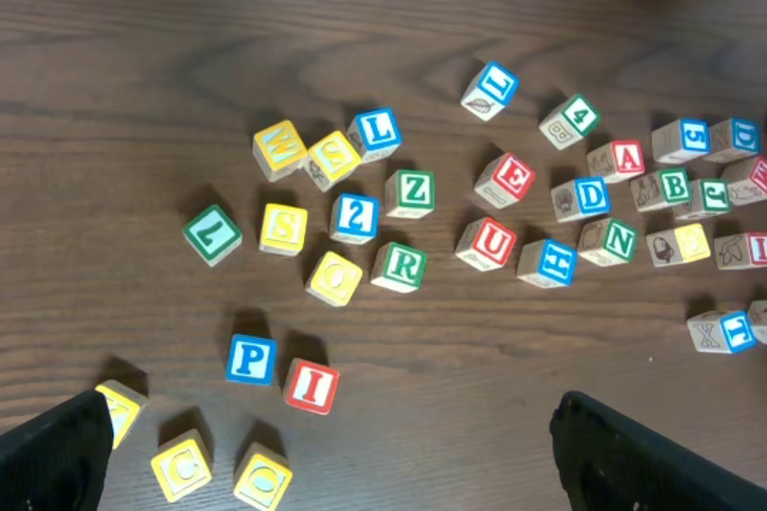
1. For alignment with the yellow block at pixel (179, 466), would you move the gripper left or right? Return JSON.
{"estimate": "left"}
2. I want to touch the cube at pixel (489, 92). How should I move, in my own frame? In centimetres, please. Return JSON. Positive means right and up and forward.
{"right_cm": 13.4, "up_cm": 2.6, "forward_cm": 32.9}
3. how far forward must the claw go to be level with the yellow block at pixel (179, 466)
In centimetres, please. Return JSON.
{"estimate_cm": 13.2}
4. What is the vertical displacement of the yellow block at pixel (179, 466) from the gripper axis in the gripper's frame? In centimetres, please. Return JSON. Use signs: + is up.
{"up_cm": -17.6}
